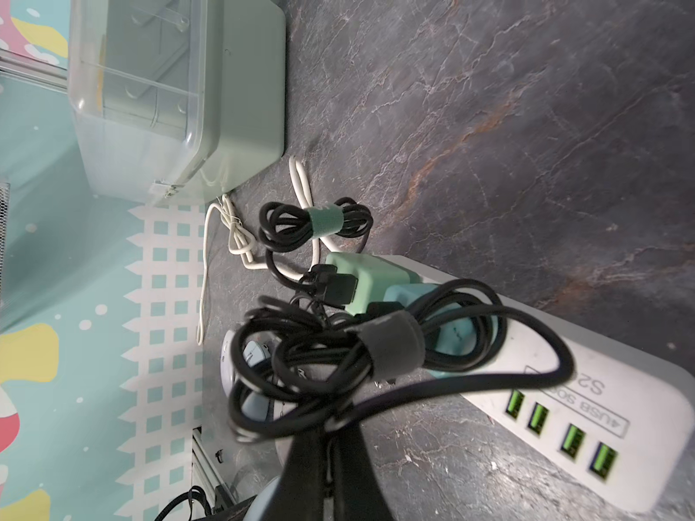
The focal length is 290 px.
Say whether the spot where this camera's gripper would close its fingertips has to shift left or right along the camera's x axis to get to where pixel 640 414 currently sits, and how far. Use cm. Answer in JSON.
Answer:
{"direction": "right", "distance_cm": 11.2}

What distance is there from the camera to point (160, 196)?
0.461 m

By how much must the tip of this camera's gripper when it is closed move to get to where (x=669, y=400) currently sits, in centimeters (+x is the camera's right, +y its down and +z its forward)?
(11.7, -0.3, 1.4)

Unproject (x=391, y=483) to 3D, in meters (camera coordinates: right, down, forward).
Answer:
(0.033, 0.163, 0.237)

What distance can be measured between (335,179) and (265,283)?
7.45 inches

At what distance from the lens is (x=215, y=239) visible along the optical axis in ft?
1.977

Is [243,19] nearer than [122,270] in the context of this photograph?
Yes

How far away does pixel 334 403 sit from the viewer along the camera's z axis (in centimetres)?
8.2

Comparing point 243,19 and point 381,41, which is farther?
point 243,19

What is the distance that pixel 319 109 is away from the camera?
321 mm

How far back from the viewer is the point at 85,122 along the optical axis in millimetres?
261

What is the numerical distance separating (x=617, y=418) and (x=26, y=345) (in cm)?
82.0

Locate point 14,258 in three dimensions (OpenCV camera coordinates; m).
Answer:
(-0.637, -0.004, 0.505)

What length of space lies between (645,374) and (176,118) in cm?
37.4

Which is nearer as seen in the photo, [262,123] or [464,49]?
[464,49]

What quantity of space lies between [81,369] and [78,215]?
29.9cm

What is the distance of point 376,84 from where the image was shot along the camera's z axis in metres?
0.257

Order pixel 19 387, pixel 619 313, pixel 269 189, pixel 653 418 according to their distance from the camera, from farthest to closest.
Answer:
pixel 19 387 → pixel 269 189 → pixel 619 313 → pixel 653 418

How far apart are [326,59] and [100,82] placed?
0.222 meters

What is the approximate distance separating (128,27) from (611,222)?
0.402 metres

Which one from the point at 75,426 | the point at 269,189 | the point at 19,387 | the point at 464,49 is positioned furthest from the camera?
the point at 75,426

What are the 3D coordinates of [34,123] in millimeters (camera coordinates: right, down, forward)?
(-635, -257, 529)

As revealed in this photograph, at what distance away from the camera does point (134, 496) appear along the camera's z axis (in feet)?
2.011

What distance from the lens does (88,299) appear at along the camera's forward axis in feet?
1.887

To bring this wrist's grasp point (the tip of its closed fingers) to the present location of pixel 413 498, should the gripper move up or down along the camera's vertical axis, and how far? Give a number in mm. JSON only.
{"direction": "down", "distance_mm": 113}

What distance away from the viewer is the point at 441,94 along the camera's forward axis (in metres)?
0.211

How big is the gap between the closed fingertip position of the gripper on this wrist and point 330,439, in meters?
0.021
